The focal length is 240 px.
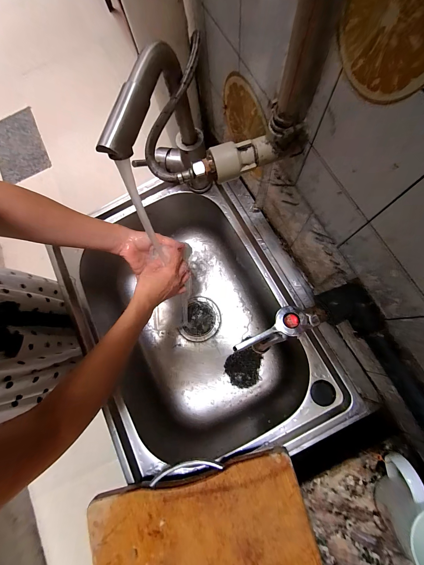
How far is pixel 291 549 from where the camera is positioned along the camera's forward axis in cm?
30.0

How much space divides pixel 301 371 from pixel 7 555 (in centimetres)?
133.3

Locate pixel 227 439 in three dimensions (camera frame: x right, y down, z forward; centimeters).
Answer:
(3.1, 30.7, 46.5)

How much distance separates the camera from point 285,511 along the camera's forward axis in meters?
0.309

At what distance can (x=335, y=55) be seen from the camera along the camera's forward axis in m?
0.162

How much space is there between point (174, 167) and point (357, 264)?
33.7 centimetres

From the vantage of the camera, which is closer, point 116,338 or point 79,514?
point 116,338

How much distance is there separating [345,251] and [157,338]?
17.96 inches

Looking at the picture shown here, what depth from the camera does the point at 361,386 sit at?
36.2cm

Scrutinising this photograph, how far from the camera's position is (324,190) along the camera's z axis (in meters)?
0.241

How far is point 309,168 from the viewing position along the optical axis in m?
0.245

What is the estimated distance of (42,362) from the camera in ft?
1.448

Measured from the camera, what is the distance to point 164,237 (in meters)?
0.458

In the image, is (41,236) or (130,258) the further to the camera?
(130,258)

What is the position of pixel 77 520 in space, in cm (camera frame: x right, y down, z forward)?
(-59.7, 105.4, 105.1)

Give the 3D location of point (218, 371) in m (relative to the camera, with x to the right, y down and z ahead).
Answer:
(0.016, 0.208, 0.556)

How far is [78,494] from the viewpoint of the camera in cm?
108.1

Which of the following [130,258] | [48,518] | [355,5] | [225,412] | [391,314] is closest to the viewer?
[355,5]

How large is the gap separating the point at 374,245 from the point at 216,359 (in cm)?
43.3

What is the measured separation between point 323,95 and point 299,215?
0.145 m

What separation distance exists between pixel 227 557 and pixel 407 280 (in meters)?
0.400

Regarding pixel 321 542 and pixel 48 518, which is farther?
pixel 48 518

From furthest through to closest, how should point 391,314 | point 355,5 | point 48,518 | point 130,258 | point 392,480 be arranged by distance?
point 48,518, point 130,258, point 392,480, point 391,314, point 355,5
